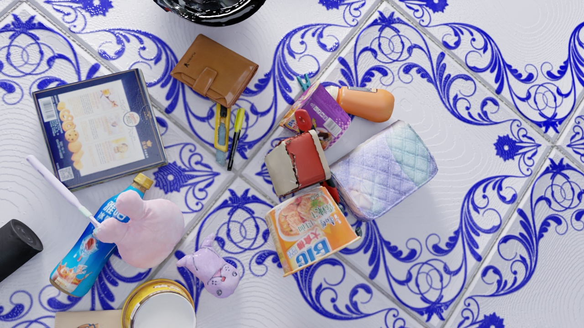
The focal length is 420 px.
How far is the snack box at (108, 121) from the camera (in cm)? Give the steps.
Endpoints: (44, 140), (153, 109)
True size ≈ 19.7 cm
Size in the image = √((153 - 44)² + (140 - 109)²) = 113 px
Distance = focal length × true size / size in the image = 420 × 19.7 / 113 = 73.2 cm
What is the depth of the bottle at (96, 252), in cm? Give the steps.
Endpoints: (148, 176), (61, 292)
True size ≈ 24.1 cm
Size in the image = √((148 - 61)² + (292 - 176)²) = 145 px
Distance = focal length × true size / size in the image = 420 × 24.1 / 145 = 69.8 cm
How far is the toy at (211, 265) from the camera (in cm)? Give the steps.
Endpoints: (196, 251), (232, 294)
True size ≈ 9.9 cm
Size in the image = √((232 - 196)² + (294 - 251)²) = 56 px
Distance = focal length × true size / size in the image = 420 × 9.9 / 56 = 74.2 cm
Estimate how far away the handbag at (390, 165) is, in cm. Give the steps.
Endpoints: (343, 200), (424, 142)
True size ≈ 19.1 cm
Size in the image = √((424 - 343)² + (200 - 142)²) = 100 px
Distance = focal length × true size / size in the image = 420 × 19.1 / 100 = 80.2 cm
